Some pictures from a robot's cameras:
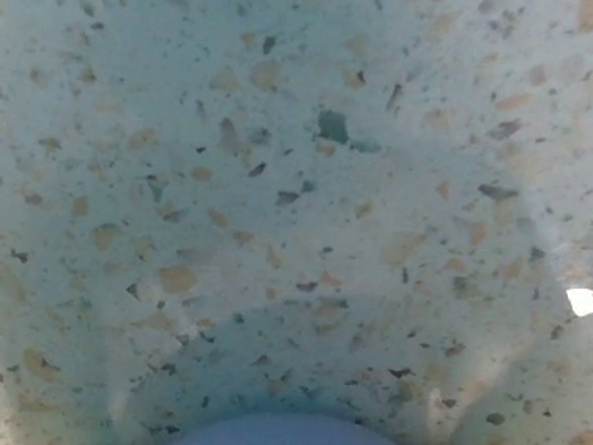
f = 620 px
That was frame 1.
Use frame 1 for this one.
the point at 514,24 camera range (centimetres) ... 7
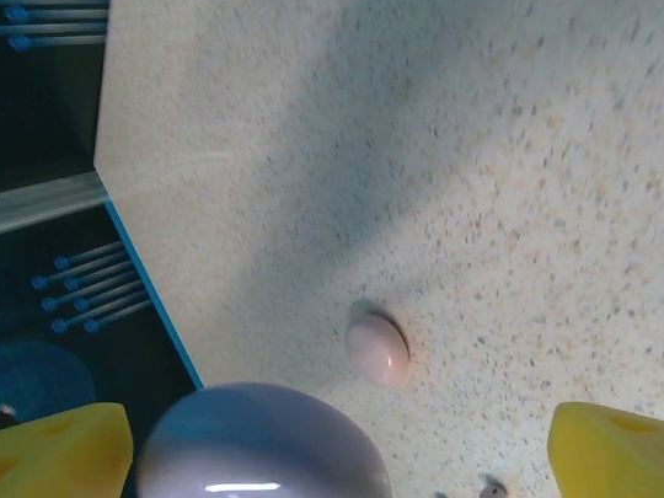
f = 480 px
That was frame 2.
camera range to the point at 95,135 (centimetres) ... 69
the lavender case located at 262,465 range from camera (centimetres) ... 8
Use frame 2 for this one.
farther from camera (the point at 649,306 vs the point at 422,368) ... point at 422,368
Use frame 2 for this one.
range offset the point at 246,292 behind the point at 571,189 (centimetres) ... 28
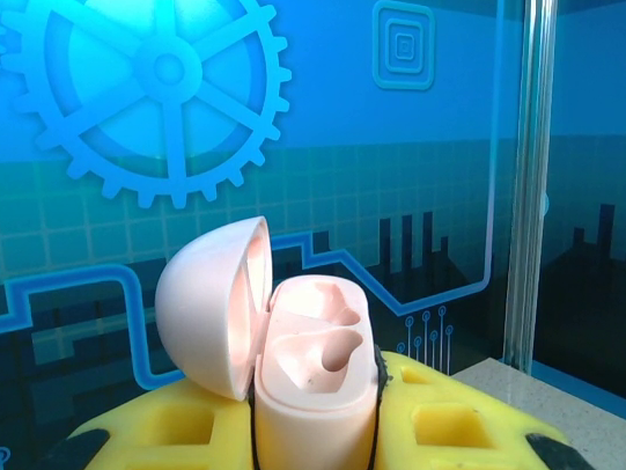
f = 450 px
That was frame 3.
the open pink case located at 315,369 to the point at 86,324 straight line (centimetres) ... 44
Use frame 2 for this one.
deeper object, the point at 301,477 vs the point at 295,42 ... point at 295,42
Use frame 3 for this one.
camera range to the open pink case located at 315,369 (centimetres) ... 8
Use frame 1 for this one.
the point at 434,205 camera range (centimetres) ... 7
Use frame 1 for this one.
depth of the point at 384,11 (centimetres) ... 7
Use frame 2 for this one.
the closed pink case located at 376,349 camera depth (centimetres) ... 31
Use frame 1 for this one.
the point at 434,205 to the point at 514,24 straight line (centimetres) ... 2
